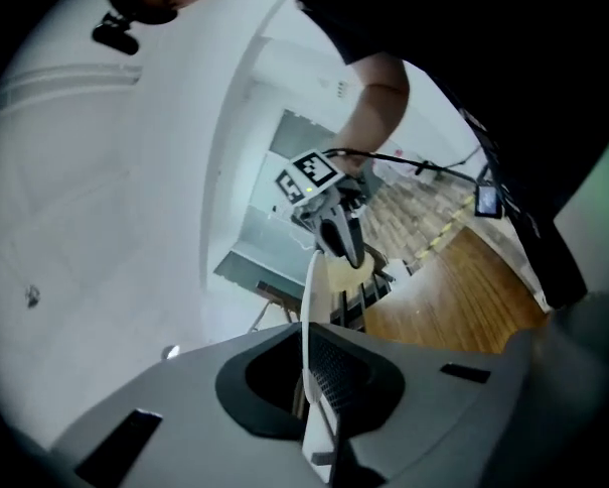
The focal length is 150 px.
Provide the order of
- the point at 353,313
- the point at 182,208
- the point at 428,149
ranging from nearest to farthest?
the point at 428,149 → the point at 182,208 → the point at 353,313

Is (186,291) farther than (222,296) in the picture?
No

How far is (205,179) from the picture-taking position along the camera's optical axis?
125.6 centimetres

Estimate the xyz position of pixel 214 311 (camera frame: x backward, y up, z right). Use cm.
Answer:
(-323.5, -163.3, -218.8)

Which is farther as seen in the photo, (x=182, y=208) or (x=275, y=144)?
(x=275, y=144)

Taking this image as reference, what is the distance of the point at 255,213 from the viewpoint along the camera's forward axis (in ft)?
11.828

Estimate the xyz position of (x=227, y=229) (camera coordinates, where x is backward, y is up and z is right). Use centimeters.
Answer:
(-382.9, 39.7, -204.5)

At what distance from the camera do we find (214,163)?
1.276 m

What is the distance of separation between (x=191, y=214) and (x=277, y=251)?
9.173ft

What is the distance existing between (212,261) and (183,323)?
7.581 ft

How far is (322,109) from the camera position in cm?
224.3

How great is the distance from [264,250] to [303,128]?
311.1cm

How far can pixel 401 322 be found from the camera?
50.2cm

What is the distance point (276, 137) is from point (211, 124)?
203.2 cm

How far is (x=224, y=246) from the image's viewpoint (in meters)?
3.756

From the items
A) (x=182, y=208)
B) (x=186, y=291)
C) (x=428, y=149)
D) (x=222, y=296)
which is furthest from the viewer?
(x=222, y=296)

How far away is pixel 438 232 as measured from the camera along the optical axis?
3.665 ft

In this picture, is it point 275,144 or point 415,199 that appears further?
point 275,144

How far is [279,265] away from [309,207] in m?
4.005

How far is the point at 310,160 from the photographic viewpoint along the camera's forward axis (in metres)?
0.208

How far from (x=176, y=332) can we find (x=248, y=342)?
5.697 metres

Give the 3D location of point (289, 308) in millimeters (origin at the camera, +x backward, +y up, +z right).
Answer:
(-2340, -1031, -243)

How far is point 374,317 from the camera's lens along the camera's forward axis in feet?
2.126
